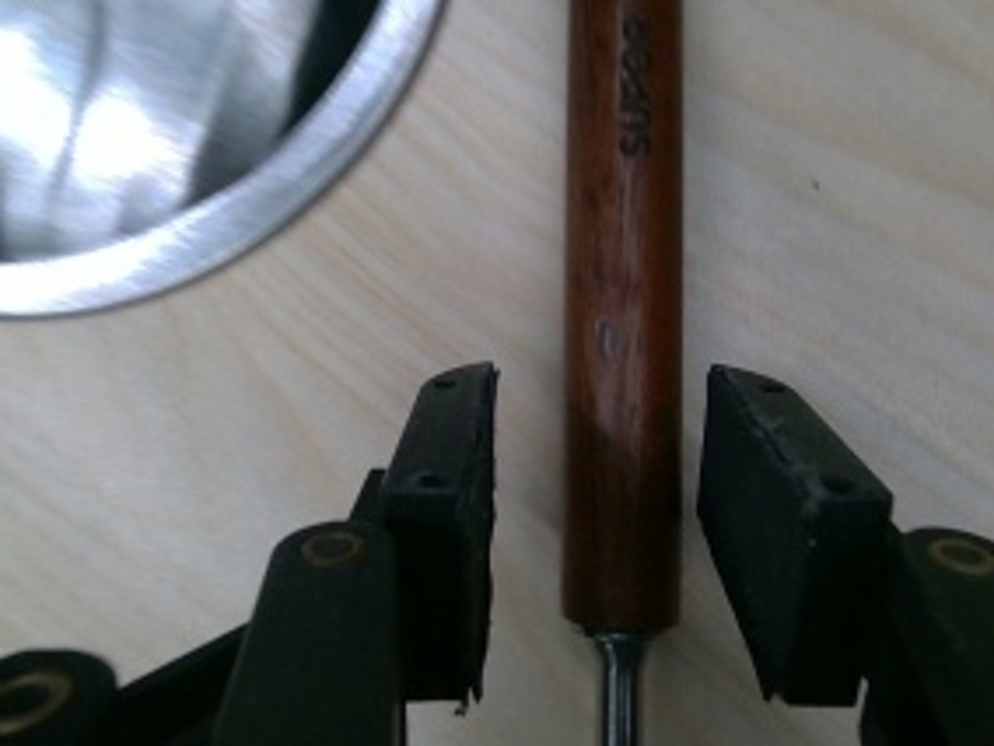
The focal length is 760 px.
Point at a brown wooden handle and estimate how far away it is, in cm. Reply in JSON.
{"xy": [624, 299], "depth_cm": 9.5}
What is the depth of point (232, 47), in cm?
13.0
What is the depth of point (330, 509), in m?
0.129
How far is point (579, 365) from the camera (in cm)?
9.7
